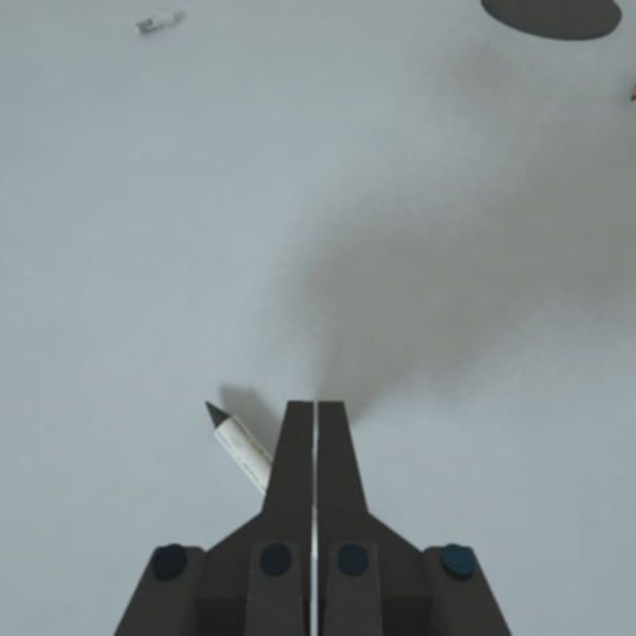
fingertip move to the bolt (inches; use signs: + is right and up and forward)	[-4.0, 6.3, 7.7]
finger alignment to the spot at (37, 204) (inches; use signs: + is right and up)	[-4.7, 2.2]
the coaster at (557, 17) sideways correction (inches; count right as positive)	6.6
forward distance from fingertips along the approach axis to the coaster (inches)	8.8
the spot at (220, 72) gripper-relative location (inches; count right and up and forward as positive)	[-2.2, 4.9, 6.6]
